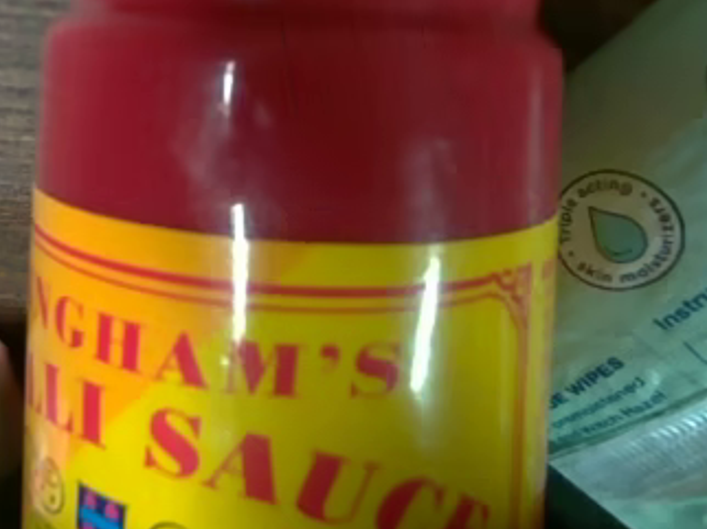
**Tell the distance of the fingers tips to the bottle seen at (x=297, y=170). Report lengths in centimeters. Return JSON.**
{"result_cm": 5.7}

